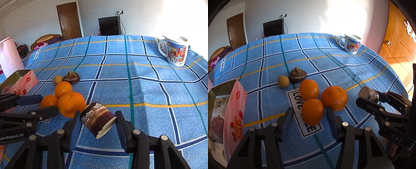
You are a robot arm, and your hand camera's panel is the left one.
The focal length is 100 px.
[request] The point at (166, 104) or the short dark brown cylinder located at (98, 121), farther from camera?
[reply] The point at (166, 104) sits farther back.
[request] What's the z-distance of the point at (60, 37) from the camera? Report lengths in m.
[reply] The camera is 3.049 m from the point at (60, 37).
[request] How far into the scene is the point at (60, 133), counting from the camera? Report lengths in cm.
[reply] 6.7 cm.
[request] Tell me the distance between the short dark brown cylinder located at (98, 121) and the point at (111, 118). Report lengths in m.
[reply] ~0.013 m
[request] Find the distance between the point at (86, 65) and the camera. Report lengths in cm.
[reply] 29.8 cm or so.
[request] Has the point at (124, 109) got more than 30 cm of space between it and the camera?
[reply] no
